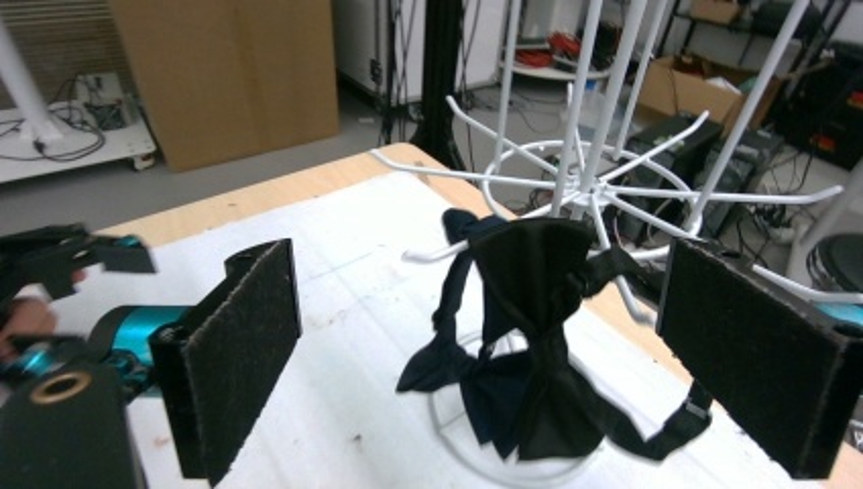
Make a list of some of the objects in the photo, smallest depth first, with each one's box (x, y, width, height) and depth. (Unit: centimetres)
- black computer tower: [607, 114, 116, 130], 143.2 cm
- black computer tower: [694, 130, 90, 108], 146.4 cm
- cardboard box: [110, 0, 228, 171], 170.5 cm
- cardboard box: [639, 55, 147, 79], 228.5 cm

